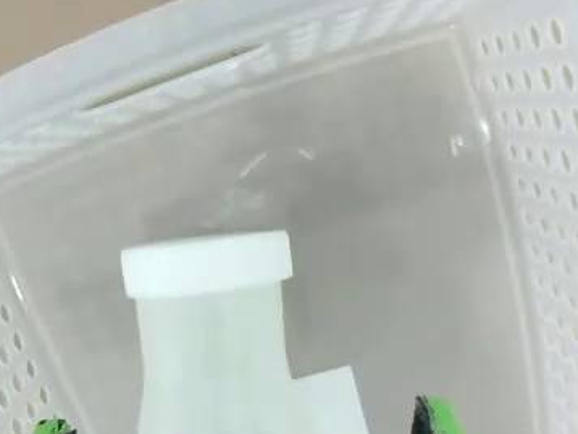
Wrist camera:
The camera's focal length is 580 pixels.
camera-to-surface at (473, 410) distance - 8.8 inches
camera-to-surface at (188, 178) distance - 8.0 inches
camera-to-surface at (225, 41) distance - 5.1 inches
camera-to-surface at (399, 33) distance - 7.6 inches
